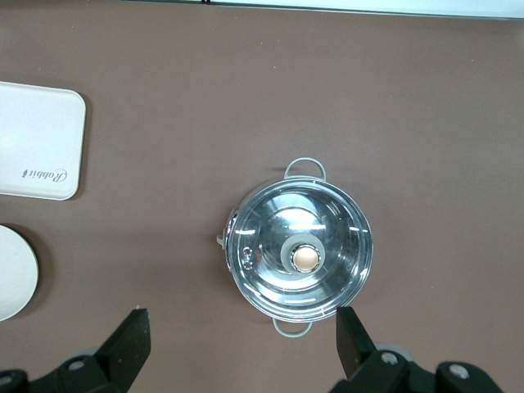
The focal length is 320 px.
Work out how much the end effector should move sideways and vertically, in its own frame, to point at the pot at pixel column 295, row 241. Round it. Move the gripper 6 centimeters to the right and 5 centimeters down.
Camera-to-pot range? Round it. It's about 49 centimeters away.
